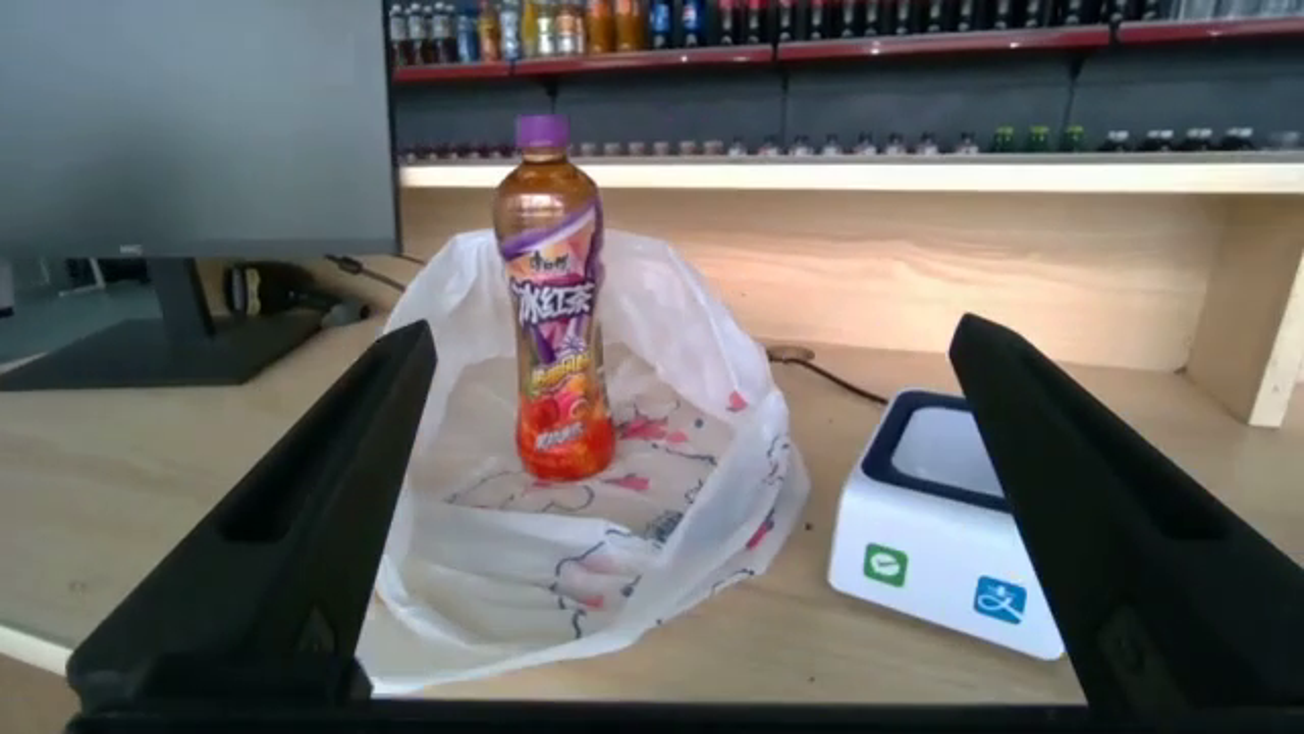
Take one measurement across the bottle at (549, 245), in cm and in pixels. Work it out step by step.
Real span ~ 21.8 cm
Edge pixels: (542, 118), (562, 480)
Apparent span = sqrt((562 - 542)**2 + (480 - 118)**2) = 363 px
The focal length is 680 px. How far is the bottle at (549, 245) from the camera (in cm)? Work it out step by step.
Distance = focal length * real span / apparent span = 680 * 21.8 / 363 = 40.8 cm
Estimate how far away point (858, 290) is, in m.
0.629
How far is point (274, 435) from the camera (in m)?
0.514
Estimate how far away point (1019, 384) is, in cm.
10.2
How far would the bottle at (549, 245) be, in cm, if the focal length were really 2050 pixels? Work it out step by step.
Distance = focal length * real span / apparent span = 2050 * 21.8 / 363 = 123.1 cm
